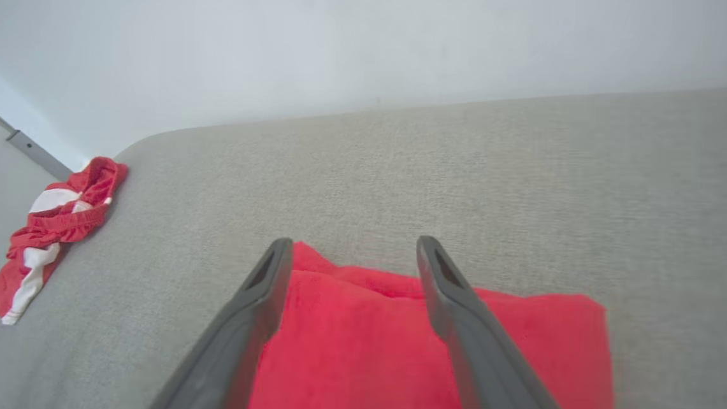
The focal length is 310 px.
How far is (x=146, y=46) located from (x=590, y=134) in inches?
29.12

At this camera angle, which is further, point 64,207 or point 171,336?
point 64,207

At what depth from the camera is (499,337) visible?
67 millimetres

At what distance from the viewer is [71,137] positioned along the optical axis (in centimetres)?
93.3

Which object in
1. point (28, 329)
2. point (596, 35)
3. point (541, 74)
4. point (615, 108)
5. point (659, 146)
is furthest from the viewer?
point (541, 74)

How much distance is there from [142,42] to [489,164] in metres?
0.68

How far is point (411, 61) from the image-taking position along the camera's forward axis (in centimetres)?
49.7

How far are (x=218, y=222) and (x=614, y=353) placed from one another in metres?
0.34

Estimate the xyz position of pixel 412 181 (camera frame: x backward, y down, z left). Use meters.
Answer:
(-0.289, -0.021, -0.045)

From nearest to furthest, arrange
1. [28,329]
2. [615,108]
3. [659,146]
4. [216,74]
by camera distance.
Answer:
1. [659,146]
2. [615,108]
3. [28,329]
4. [216,74]

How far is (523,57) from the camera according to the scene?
44.6cm

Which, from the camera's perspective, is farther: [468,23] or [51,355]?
[468,23]

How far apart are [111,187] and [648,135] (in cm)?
62.8

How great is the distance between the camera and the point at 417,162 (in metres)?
0.31

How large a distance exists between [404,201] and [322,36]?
360mm

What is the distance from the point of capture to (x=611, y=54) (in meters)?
0.41

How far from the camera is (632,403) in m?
0.14

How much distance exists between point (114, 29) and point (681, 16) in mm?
879

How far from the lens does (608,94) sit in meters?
0.31

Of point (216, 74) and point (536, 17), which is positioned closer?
point (536, 17)

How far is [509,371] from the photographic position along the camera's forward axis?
0.193 ft

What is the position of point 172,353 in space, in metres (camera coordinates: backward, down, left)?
(-0.244, 0.123, 0.157)

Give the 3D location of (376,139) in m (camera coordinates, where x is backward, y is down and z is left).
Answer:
(-0.354, -0.071, -0.015)
